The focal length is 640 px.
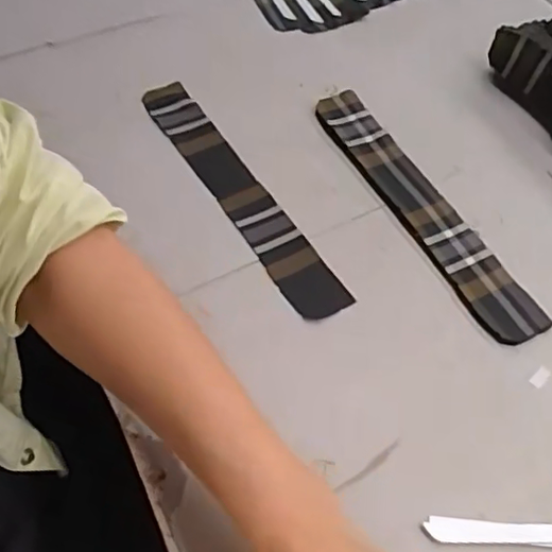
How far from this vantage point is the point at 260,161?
0.53m

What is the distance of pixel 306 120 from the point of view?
0.56 metres

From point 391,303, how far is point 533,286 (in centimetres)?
10.8

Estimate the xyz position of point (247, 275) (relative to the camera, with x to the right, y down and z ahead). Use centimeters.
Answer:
(-2.0, 0.0, 46.1)

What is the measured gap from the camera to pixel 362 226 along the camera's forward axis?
19.47 inches

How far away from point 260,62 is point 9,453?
402 millimetres

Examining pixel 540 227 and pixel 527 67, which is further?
pixel 527 67

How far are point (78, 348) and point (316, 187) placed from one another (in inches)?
9.73

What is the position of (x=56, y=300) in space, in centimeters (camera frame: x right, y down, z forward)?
(-11.4, 1.3, 33.6)

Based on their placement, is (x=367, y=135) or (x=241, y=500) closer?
(x=241, y=500)

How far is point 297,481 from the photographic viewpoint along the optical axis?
313 millimetres

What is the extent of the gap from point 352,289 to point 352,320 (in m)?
0.03

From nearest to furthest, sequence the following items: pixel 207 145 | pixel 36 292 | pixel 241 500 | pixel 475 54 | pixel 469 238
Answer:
1. pixel 241 500
2. pixel 36 292
3. pixel 469 238
4. pixel 207 145
5. pixel 475 54

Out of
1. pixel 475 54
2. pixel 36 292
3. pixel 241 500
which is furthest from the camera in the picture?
pixel 475 54

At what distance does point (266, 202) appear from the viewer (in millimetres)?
498

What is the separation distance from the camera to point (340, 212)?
503mm

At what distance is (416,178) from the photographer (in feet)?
1.68

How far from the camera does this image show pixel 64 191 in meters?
0.34

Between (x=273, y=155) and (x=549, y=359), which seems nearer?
(x=549, y=359)

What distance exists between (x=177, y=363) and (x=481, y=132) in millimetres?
375

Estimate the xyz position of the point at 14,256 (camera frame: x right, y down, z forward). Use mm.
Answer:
(-129, -10, 320)

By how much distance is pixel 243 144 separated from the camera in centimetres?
53.3

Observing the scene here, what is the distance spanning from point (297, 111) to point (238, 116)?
0.06 metres
